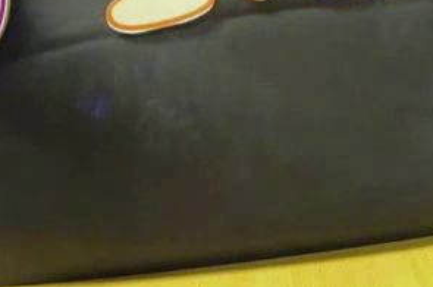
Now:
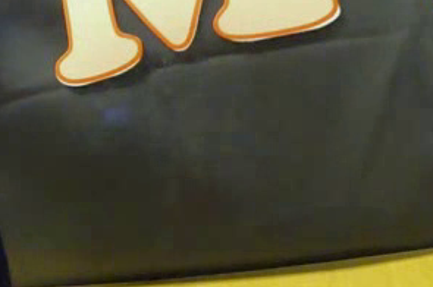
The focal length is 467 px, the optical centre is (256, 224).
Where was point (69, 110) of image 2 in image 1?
[117, 64]
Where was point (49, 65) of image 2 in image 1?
[97, 9]
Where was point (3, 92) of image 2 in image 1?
[35, 41]
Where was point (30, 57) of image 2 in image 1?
[72, 1]
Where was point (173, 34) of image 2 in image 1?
out of view
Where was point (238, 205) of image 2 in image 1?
[313, 177]
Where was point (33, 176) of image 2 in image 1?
[63, 143]
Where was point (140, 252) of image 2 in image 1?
[190, 233]
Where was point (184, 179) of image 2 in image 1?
[253, 146]
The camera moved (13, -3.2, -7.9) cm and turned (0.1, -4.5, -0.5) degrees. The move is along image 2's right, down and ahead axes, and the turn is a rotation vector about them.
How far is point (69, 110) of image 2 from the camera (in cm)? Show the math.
Match in image 1: (117, 64)
Lens distortion: too large to triangulate
Depth ≈ 55.4 cm
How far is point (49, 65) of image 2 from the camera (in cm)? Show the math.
Match in image 1: (97, 9)
Lens distortion: too large to triangulate
Depth ≈ 52.9 cm
